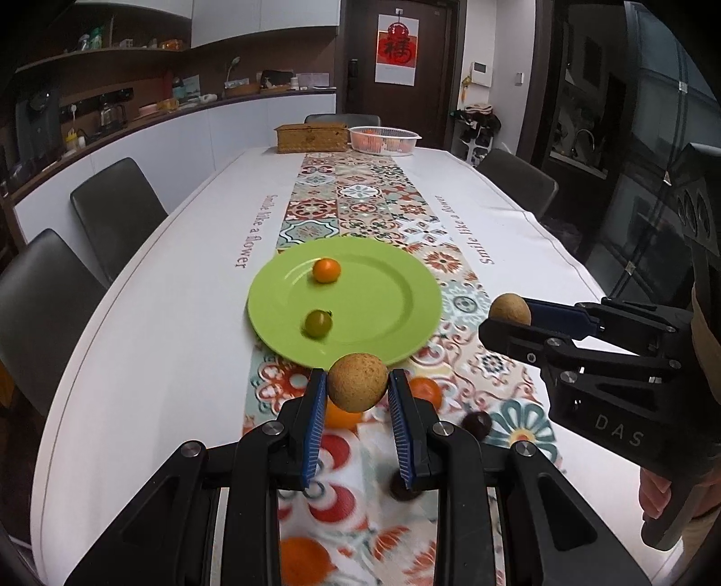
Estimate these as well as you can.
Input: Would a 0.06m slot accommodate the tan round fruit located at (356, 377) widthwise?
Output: Yes
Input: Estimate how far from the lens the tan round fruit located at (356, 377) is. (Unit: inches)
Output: 4.3in, roughly.
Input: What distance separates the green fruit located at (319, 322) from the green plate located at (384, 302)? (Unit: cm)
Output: It's about 8.9cm.
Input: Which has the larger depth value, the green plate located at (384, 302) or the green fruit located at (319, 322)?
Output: It would be the green plate.
